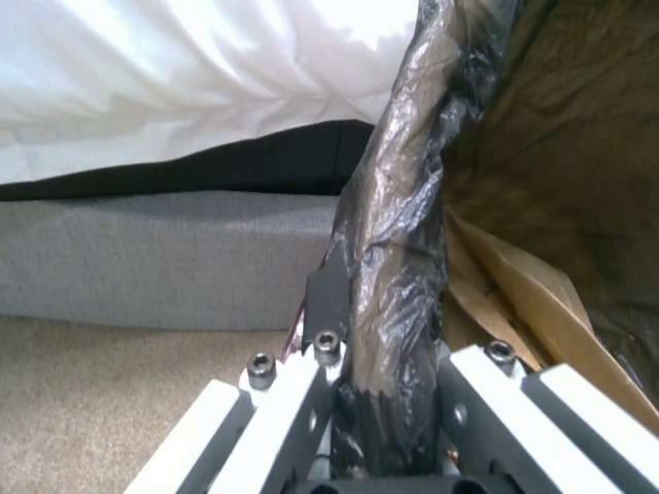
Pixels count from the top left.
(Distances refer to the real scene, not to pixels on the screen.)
What is the direct line distance between point x=341, y=101 and point x=459, y=62? Roughly is fine. ~16 cm.
Farther one, point x=459, y=62 or point x=230, y=261? Point x=230, y=261.
In this image, which is closer: point x=516, y=56 or point x=108, y=42? Point x=516, y=56.
